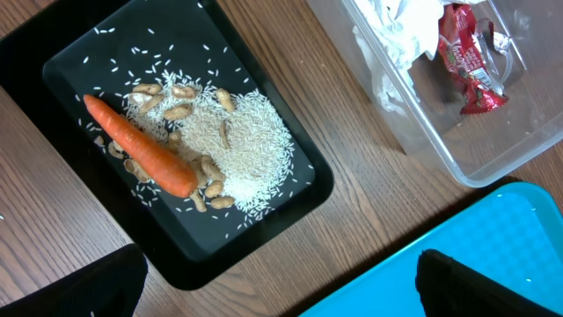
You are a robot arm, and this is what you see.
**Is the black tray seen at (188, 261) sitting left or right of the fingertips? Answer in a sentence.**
The lateral correction needed for the black tray seen at (188, 261) is to the left.

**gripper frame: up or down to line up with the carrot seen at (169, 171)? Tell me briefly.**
The gripper should go down.

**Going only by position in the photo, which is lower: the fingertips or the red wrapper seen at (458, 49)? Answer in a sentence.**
The fingertips are lower in the photo.

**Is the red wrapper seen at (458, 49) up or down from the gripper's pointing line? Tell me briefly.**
You'd move up.

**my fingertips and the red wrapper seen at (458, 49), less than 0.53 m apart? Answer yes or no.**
yes

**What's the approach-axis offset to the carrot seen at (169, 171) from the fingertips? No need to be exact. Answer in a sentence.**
For the fingertips to be even with the carrot seen at (169, 171), the arm must advance 16 cm.

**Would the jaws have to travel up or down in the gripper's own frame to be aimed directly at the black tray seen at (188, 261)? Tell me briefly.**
Shift down.

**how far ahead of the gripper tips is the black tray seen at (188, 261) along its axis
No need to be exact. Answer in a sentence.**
The approach depth from the fingertips to the black tray seen at (188, 261) is about 16 cm.

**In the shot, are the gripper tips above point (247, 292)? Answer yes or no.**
Yes.

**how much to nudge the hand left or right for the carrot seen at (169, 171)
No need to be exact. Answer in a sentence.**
To be in line with the carrot seen at (169, 171), the fingertips should slide 10 cm to the left.

